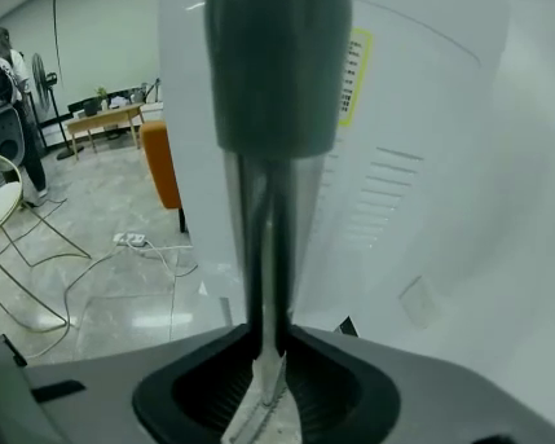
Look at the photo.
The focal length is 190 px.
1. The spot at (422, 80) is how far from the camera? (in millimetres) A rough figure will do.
109
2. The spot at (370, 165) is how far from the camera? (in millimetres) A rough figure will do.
161
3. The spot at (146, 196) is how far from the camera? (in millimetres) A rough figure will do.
1191
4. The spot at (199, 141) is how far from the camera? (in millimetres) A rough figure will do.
150
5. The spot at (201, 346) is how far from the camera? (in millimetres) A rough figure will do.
72
